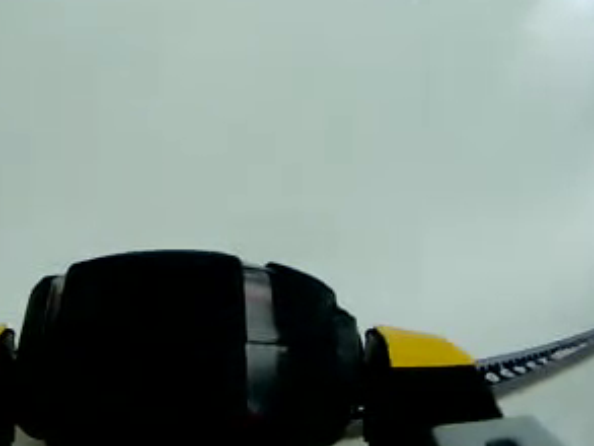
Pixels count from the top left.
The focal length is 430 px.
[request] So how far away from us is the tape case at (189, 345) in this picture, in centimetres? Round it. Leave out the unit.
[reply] 7
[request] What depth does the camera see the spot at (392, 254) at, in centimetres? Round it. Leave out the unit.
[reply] 20
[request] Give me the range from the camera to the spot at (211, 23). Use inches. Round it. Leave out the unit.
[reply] 10
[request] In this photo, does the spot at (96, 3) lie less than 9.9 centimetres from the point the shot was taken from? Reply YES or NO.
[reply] NO
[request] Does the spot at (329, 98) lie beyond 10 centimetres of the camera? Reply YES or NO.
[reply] YES
